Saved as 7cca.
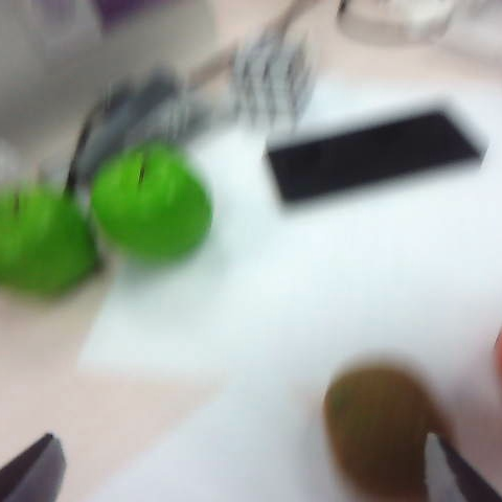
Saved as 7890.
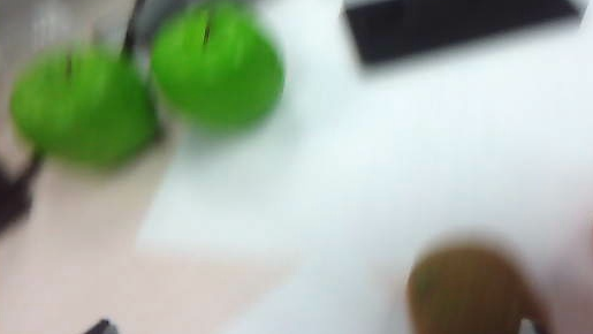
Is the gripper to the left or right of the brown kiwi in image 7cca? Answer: left
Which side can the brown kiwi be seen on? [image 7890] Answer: right
